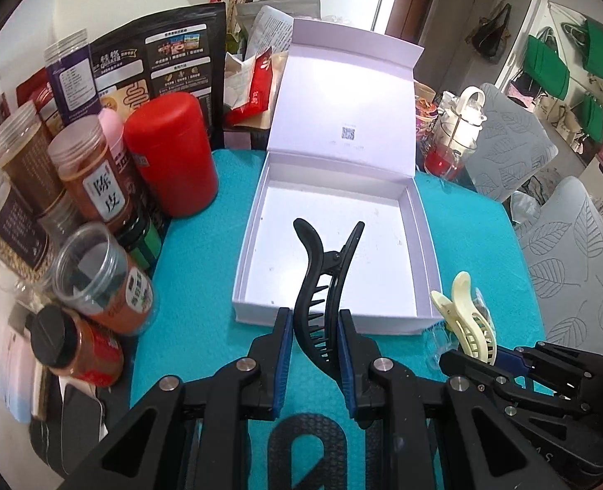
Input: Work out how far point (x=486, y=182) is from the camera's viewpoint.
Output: 62.5cm.
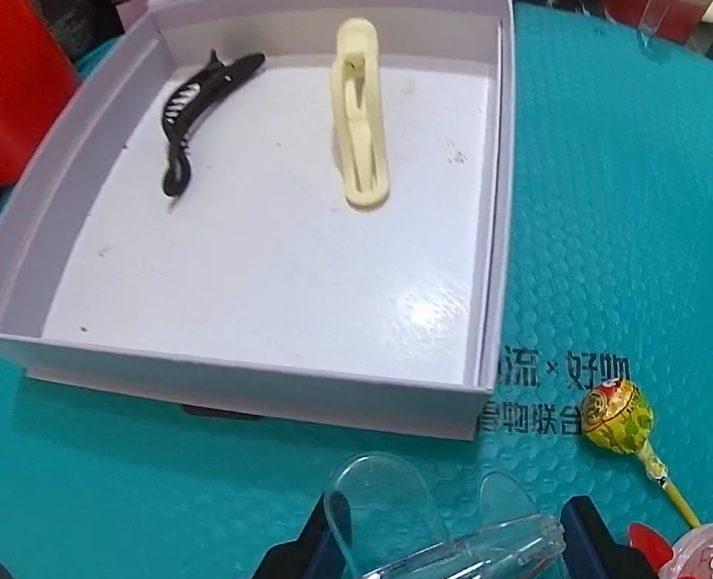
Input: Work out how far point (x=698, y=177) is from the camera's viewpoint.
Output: 20.3cm.
